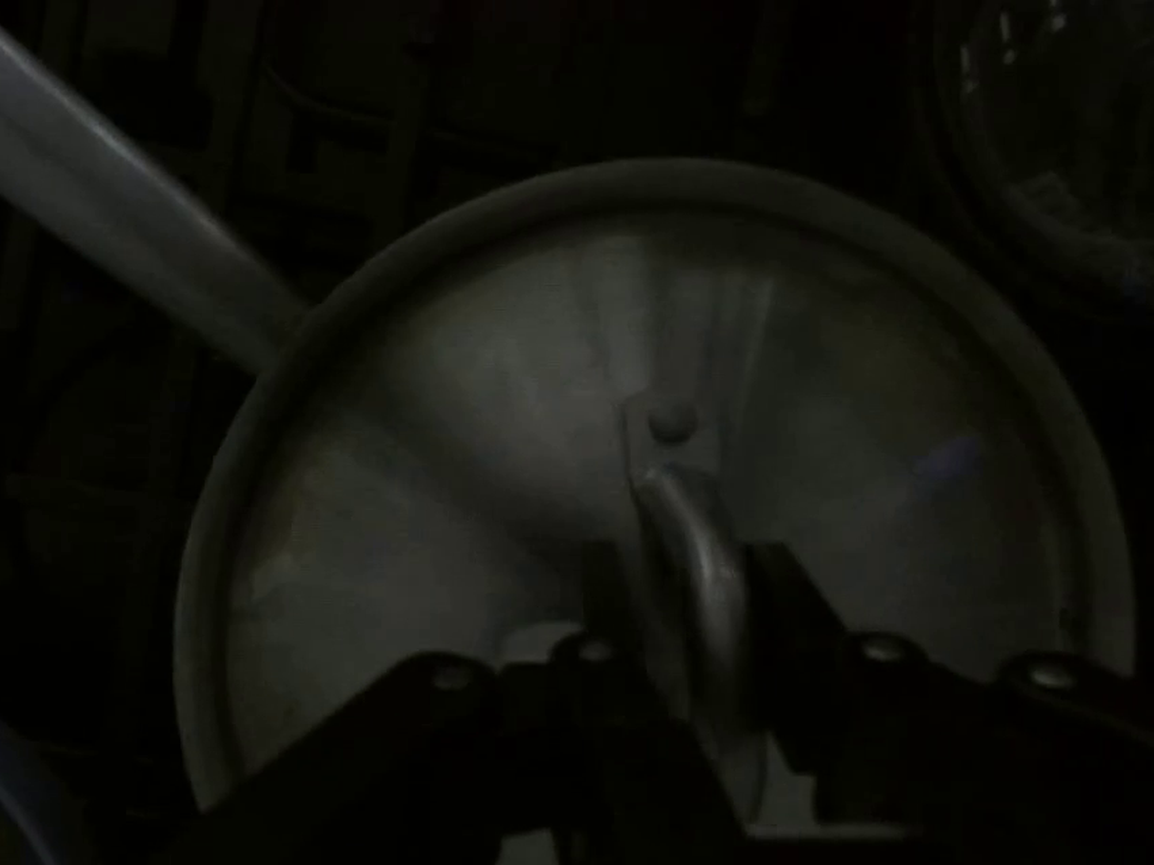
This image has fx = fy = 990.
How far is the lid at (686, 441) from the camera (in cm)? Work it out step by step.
Physical span ≈ 17.0 cm
Edges: (195, 514), (1066, 386)
Span in pixels = √((1066 - 195)² + (514 - 386)²) = 880 px
Distance = focal length × physical span / span in pixels = 990 × 17.0 / 880 = 19.1 cm
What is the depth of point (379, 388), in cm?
19.3
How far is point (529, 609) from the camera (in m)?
0.191
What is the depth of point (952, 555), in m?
0.195
